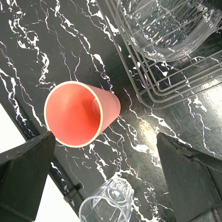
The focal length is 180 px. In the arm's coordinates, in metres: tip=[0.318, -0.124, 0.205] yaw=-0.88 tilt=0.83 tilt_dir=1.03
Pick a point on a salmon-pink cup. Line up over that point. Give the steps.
Salmon-pink cup: at (80, 113)
Going straight down, the gripper lands at: (143, 114)
Error right in the picture ≈ -0.106 m
Error up in the picture ≈ 0.001 m
Picture right, in the arm's axes = (cos(yaw), sin(yaw)) = (cos(-0.88), sin(-0.88)) = (0.637, -0.771)
Picture up, in the arm's axes = (-sin(yaw), cos(yaw)) = (0.771, 0.637)
Move = error right × picture right + error up × picture up = -0.106 × (0.637, -0.771) + 0.001 × (0.771, 0.637) = (-0.067, 0.082) m
Target = tip + move = (0.318, -0.124) + (-0.067, 0.082) = (0.251, -0.042) m
Length of the move = √((-0.067)² + 0.082²) = 0.106 m
Lined up to begin with (within 0.02 m)? 0.106 ≥ 0.02, so no
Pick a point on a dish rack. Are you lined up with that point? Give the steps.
Dish rack: at (182, 78)
Going straight down, the gripper lands at: (143, 114)
Error right in the picture ≈ 0.063 m
Error up in the picture ≈ 0.063 m
Picture right, in the arm's axes = (cos(yaw), sin(yaw)) = (cos(-0.88), sin(-0.88)) = (0.637, -0.771)
Picture up, in the arm's axes = (-sin(yaw), cos(yaw)) = (0.771, 0.637)
Move = error right × picture right + error up × picture up = 0.063 × (0.637, -0.771) + 0.063 × (0.771, 0.637) = (0.089, -0.008) m
Target = tip + move = (0.318, -0.124) + (0.089, -0.008) = (0.407, -0.132) m
Length of the move = √(0.089² + (-0.008)²) = 0.089 m
Lined up (within 0.02 m)? 0.089 ≥ 0.02, so no
